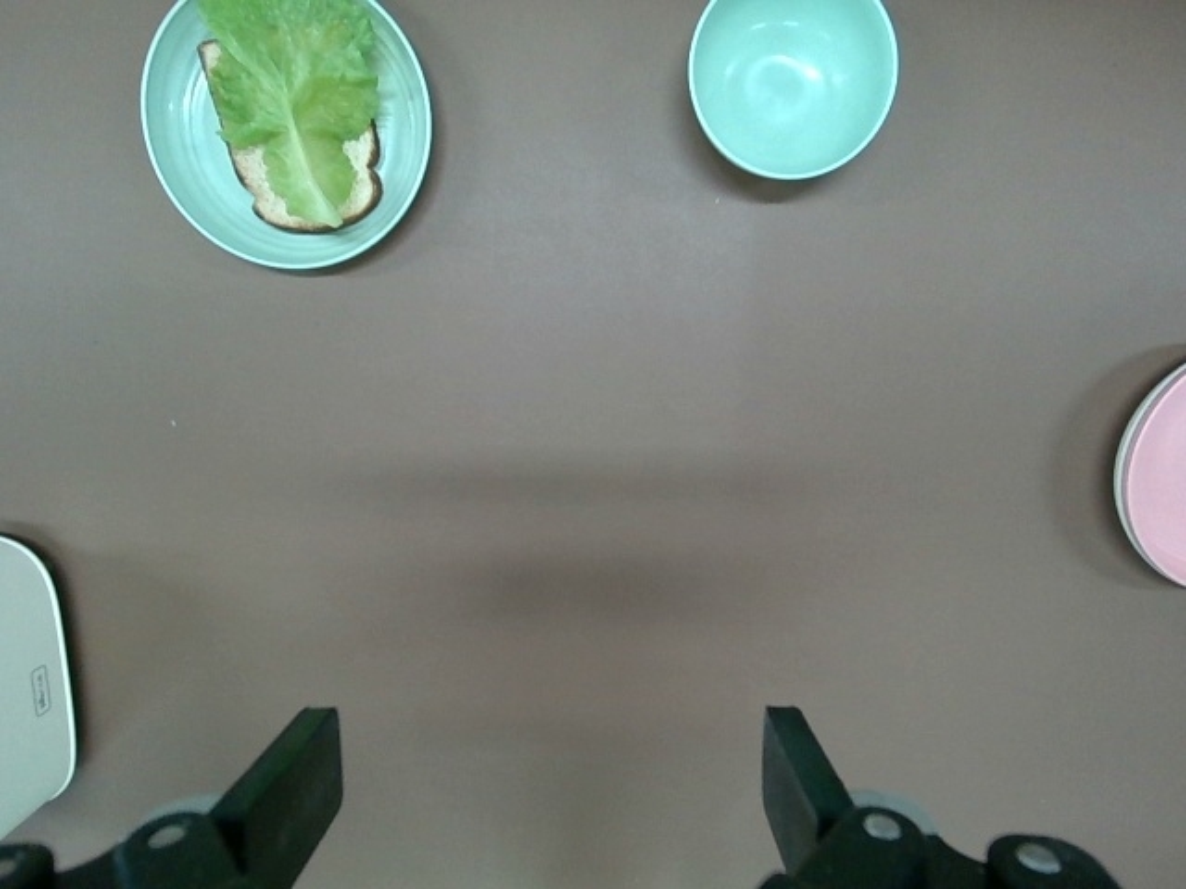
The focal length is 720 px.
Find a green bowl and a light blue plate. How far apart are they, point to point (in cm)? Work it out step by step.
Green bowl: at (792, 78), depth ≈ 49.3 cm
Light blue plate: at (191, 162), depth ≈ 50.6 cm
Gap in the image plane ≈ 42.6 cm
Depth gap = 50.6 - 49.3 = 1.3 cm
Straight-line distance = √(gap in the image plane² + depth gap²) = √(42.6² + 1.3²) = 42.6 cm
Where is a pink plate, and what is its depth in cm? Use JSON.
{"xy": [1151, 462], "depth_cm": 53.9}
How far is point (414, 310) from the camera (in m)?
0.535
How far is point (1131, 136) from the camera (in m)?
0.510
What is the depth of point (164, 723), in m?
0.598
